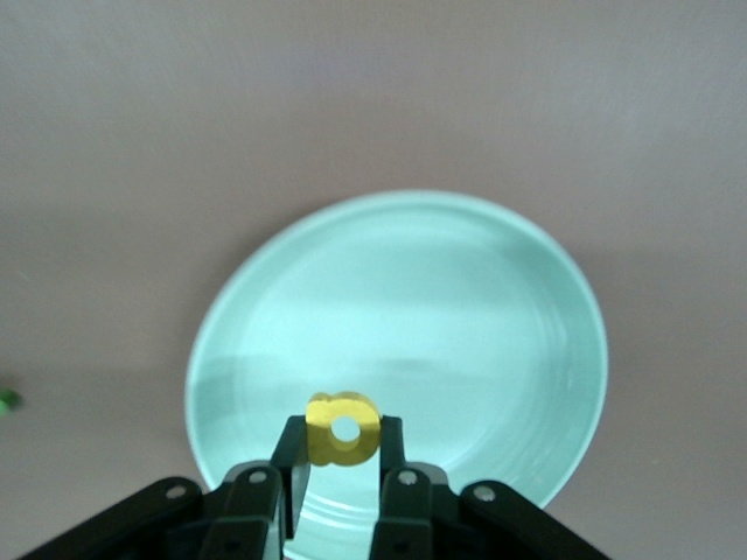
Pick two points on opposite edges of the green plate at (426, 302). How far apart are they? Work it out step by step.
Physical size: about 18.8 cm
Edge pixels: (200, 332), (606, 355)
Size in the image = sqrt((606 - 200)^2 + (355 - 332)^2) = 407 px
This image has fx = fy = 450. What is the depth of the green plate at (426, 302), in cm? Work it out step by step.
Distance from the camera = focal length * physical size / size in the image = 450 * 18.8 / 407 = 20.8 cm
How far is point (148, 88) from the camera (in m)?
0.184
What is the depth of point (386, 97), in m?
0.198
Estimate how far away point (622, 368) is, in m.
0.253
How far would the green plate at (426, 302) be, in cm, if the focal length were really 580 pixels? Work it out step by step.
Distance from the camera = focal length * physical size / size in the image = 580 * 18.8 / 407 = 26.8 cm
